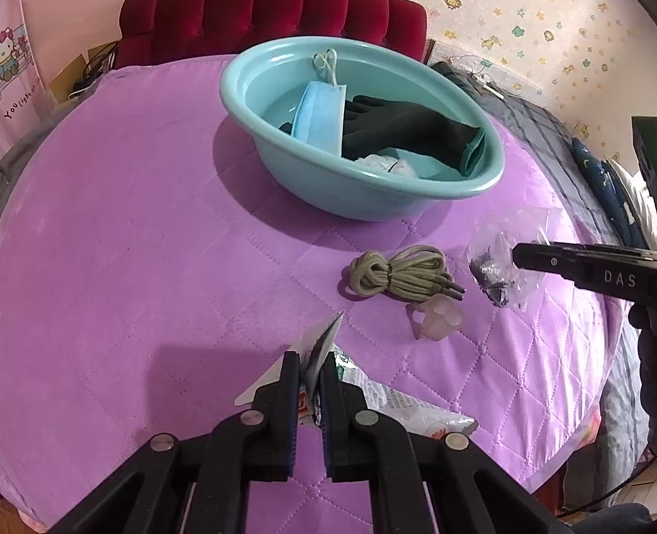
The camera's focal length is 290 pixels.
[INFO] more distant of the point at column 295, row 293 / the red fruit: not in this picture
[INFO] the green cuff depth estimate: 22.3 centimetres
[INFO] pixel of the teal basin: column 444, row 186
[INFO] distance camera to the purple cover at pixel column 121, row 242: 20.7 centimetres
